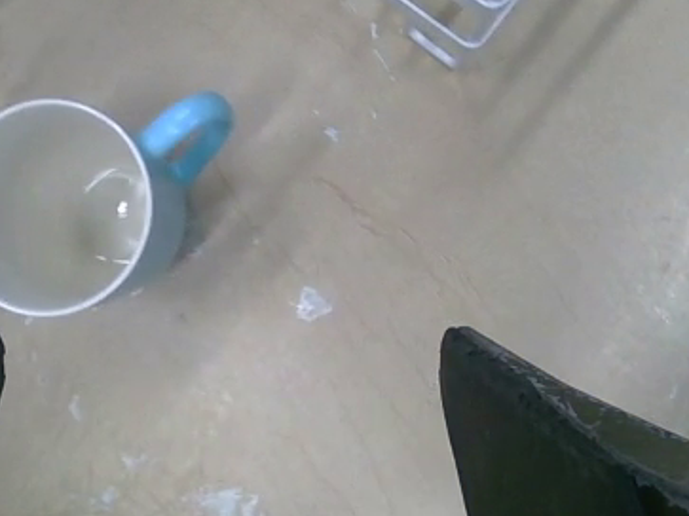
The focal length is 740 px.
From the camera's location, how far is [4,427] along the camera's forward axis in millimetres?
373

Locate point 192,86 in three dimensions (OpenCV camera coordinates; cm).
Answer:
(-7.7, -8.7, 36.6)

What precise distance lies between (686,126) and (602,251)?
0.071 metres

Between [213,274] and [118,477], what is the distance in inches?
4.55

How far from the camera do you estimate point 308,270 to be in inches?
14.50

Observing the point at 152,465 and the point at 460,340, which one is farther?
the point at 152,465

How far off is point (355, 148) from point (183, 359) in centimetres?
13.7

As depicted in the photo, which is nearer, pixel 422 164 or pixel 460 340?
pixel 460 340

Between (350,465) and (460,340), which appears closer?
(460,340)

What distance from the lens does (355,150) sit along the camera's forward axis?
1.202 ft

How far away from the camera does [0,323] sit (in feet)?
1.219

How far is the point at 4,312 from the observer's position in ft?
1.219

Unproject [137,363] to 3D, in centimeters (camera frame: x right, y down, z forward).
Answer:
(-10.6, 5.4, 37.1)

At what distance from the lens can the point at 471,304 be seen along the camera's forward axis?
368 millimetres

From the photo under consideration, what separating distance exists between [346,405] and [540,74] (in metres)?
0.186

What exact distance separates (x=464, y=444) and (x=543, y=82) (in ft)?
0.873

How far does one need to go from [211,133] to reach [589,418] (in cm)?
22.3

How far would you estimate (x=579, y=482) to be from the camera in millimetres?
92

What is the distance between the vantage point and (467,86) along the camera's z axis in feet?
1.196

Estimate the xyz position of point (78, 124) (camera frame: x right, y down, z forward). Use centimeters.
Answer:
(-10.9, -5.5, 29.1)

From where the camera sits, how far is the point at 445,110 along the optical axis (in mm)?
365
